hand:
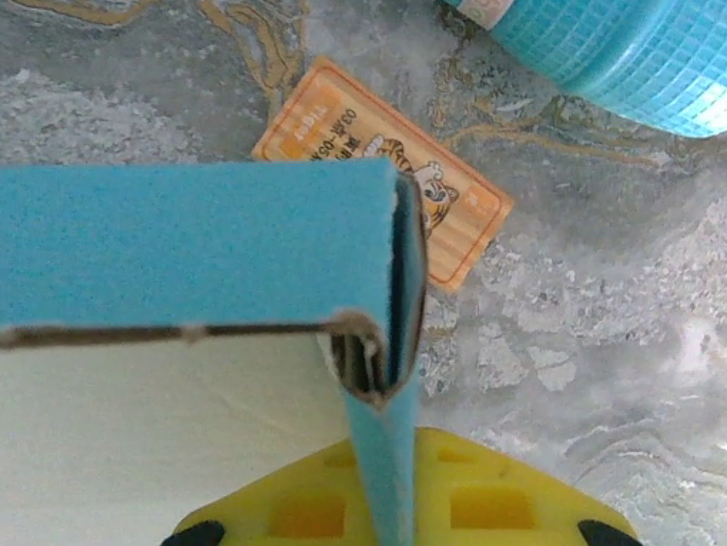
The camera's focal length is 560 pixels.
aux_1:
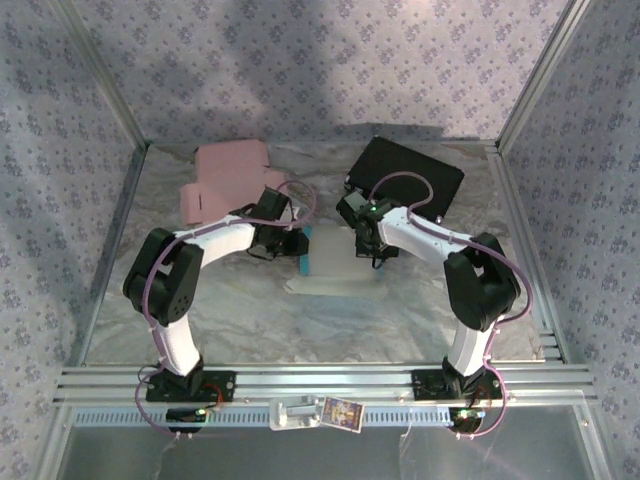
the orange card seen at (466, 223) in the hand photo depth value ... 13.7 cm
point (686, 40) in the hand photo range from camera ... 10.8 cm
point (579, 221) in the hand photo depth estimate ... 15.5 cm
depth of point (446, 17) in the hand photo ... 14.2 cm
